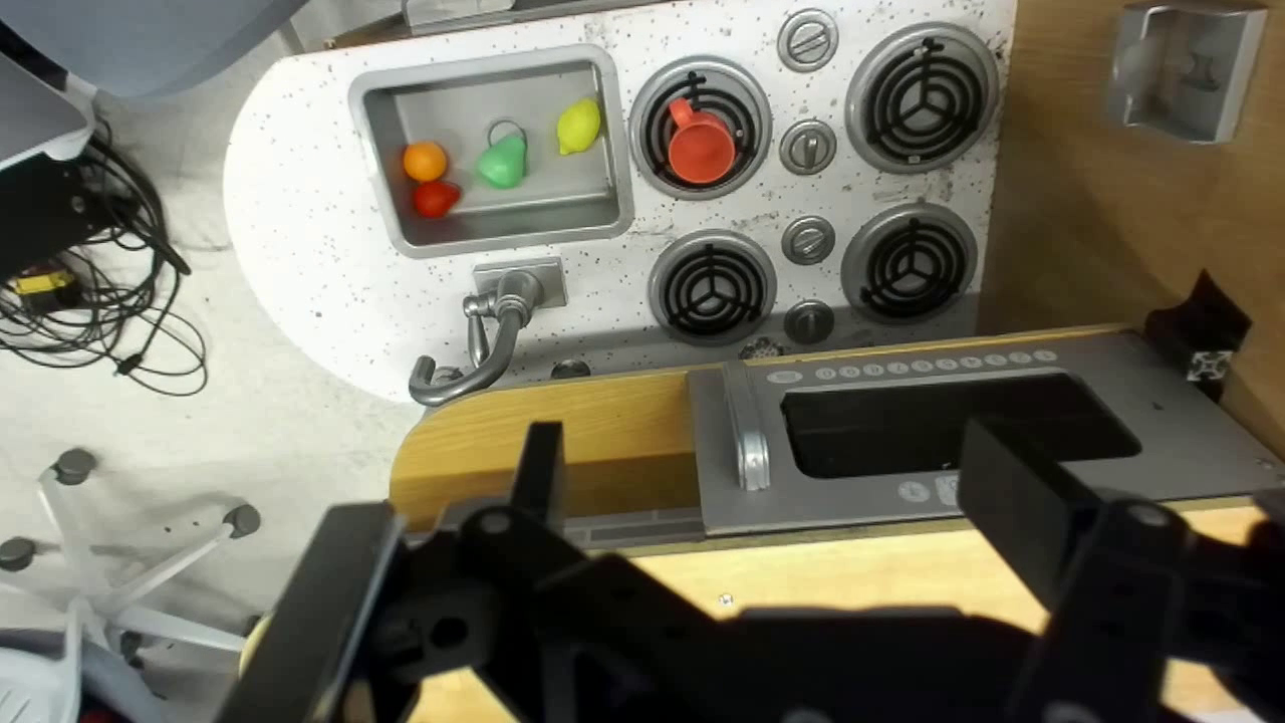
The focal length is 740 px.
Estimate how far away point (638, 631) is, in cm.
8.4
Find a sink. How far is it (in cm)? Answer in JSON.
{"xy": [454, 108], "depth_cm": 73.8}
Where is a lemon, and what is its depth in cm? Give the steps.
Pixel: (579, 125)
Edges: (575, 102), (583, 151)
Size in pixels = sqrt((583 - 575)^2 + (151 - 102)^2) = 50 px
Real size ≈ 4.6 cm
Distance from the camera = focal length * real size / size in pixels = 740 * 4.6 / 50 = 68.1 cm
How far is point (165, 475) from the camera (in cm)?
162.4
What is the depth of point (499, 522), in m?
0.113
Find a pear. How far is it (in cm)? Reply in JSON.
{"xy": [501, 163], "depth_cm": 72.2}
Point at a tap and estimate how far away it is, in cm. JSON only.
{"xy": [514, 302], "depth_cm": 69.0}
